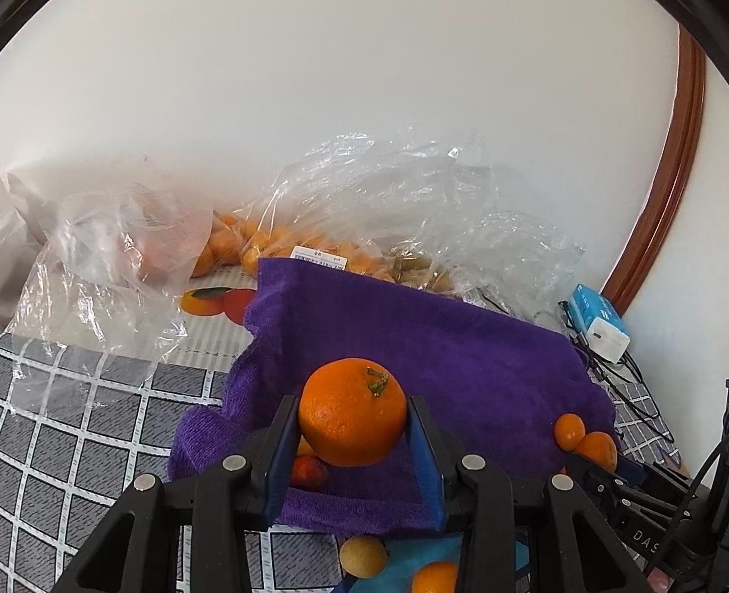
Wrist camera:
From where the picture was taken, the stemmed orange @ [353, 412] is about 9.5 cm away.
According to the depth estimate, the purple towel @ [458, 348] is 29.4 cm from the camera.
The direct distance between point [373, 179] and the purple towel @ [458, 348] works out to 20.2 cm.
